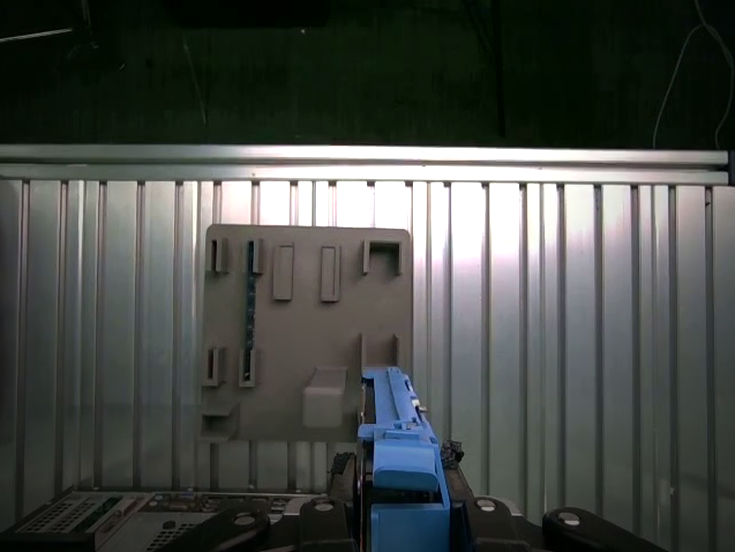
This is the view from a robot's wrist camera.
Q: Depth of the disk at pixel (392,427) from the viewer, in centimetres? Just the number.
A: 15.4
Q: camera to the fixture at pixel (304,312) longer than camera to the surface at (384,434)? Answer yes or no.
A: Yes
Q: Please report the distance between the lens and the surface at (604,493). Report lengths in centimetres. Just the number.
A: 46.8
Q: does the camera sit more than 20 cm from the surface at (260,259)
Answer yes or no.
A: Yes
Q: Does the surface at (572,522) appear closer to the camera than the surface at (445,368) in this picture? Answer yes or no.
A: Yes
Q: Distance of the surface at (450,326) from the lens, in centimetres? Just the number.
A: 47.1
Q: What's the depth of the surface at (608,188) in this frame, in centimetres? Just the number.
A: 47.9
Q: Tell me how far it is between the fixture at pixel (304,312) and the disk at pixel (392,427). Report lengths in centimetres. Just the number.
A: 31.3
